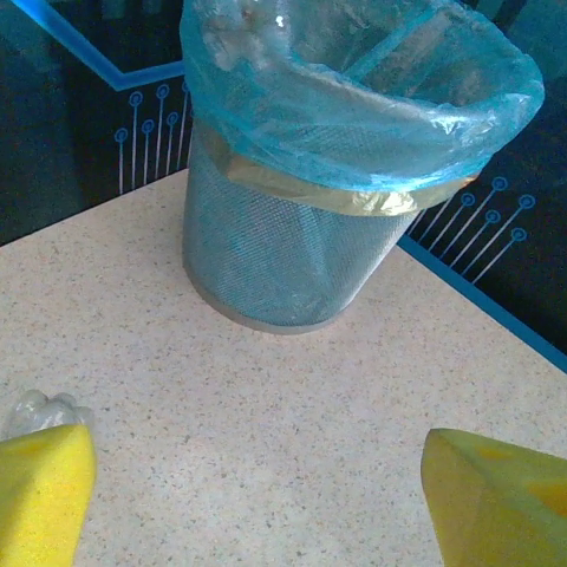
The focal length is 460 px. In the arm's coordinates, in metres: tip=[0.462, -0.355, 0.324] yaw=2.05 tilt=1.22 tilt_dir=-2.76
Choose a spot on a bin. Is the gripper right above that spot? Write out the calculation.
Bin: at (274, 266)
Where the gripper would land: below the image
Gap right in the image ≈ 0.066 m
Gap up in the image ≈ 0.253 m
Image right, in the arm's axes = (cos(yaw), sin(yaw)) = (cos(2.05), sin(2.05)) = (-0.461, 0.887)
Image up, in the arm's axes = (-sin(yaw), cos(yaw)) = (-0.887, -0.461)
Move = gap right × image right + gap up × image up = 0.066 × (-0.461, 0.887) + 0.253 × (-0.887, -0.461) = (-0.255, -0.058) m
Goal = tip + move = (0.462, -0.355) + (-0.255, -0.058) = (0.207, -0.413) m
Length of the move = √((-0.255)² + (-0.058)²) = 0.262 m
Lined up (within 0.02 m)? 0.262 ≥ 0.02, so no
